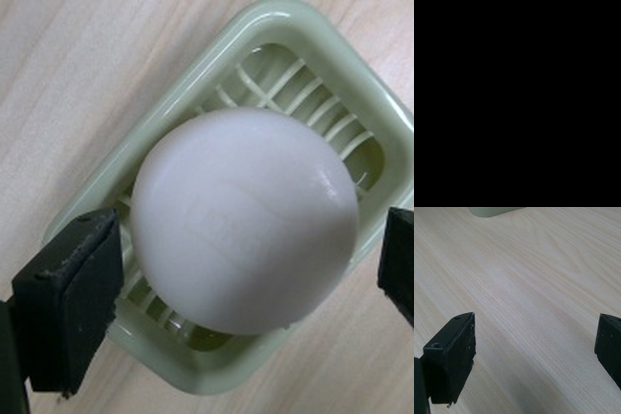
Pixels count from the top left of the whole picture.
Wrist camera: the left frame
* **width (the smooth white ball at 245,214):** 5.7 cm
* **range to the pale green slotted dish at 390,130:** 13.0 cm
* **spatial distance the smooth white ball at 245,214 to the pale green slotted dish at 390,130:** 6.6 cm
